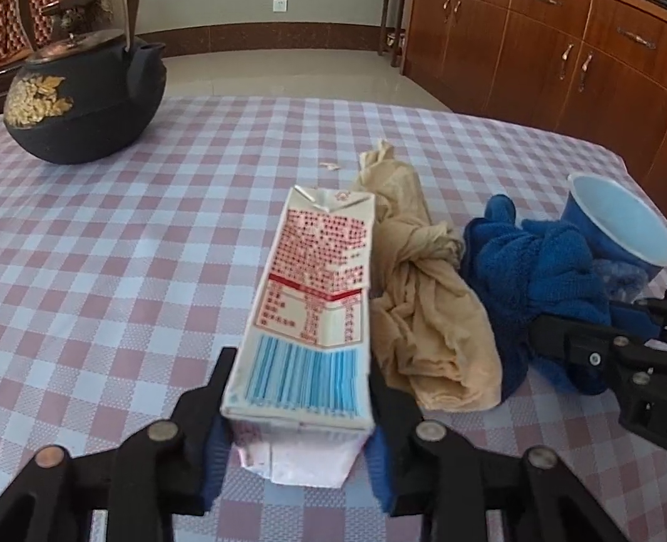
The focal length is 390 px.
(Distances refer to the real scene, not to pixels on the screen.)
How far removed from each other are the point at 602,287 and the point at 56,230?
30.9cm

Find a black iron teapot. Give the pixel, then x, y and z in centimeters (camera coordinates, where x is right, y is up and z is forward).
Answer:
(86, 98), at (-16.8, 12.0, 20.5)

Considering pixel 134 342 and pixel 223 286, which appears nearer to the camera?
pixel 134 342

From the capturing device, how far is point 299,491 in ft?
0.39

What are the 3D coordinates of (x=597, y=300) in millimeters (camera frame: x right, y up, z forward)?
(121, -14, 144)

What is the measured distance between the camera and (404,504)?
0.07 meters

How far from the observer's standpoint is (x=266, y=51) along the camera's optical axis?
2102 millimetres

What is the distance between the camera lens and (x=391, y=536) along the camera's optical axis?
11.0cm

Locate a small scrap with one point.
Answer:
(329, 165)

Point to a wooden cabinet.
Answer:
(587, 48)

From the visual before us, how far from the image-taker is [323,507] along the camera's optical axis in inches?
4.58

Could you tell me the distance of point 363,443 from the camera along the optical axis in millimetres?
88

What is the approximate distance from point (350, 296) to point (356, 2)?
2.58 m

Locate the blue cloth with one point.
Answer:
(530,273)

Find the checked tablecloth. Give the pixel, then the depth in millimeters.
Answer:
(54, 273), 174 millimeters

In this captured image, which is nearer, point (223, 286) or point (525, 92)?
point (223, 286)

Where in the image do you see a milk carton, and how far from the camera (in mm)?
(311, 311), 112 mm

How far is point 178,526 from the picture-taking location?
0.10 metres

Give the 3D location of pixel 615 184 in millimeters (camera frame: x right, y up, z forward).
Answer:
(193, 56, 203)

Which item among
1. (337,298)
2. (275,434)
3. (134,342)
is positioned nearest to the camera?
(275,434)

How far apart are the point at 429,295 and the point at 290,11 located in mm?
2467

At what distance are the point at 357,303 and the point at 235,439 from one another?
52 mm

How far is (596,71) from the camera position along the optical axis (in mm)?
822
